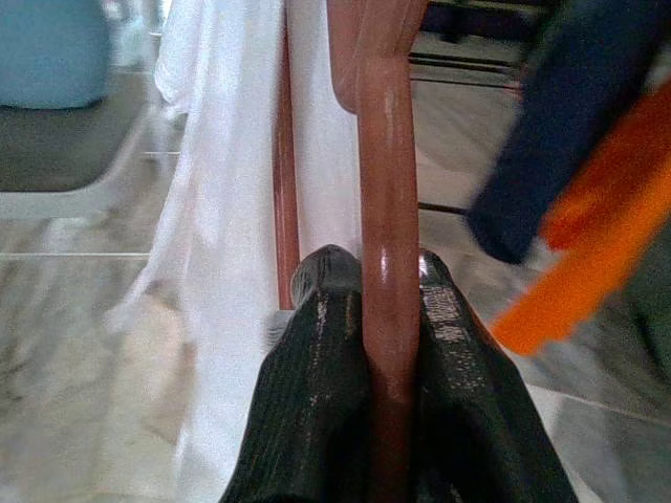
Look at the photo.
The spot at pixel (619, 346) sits 34.2 in from the camera.
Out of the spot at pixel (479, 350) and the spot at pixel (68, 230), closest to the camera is the spot at pixel (479, 350).
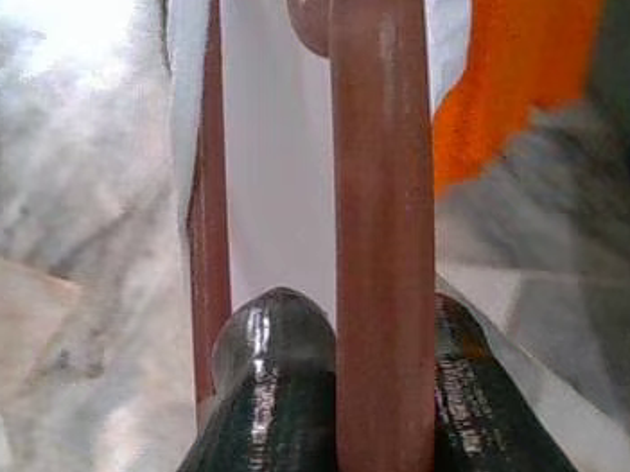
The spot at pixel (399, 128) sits 2.5 in from the camera.
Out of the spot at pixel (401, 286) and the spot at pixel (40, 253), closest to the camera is the spot at pixel (401, 286).
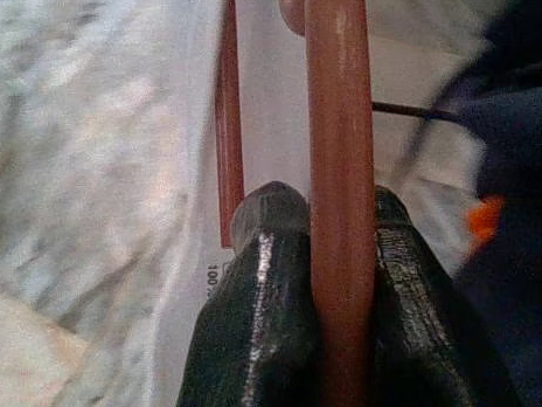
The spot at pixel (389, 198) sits 3.2 in from the camera.
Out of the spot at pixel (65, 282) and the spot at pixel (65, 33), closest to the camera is the spot at pixel (65, 282).
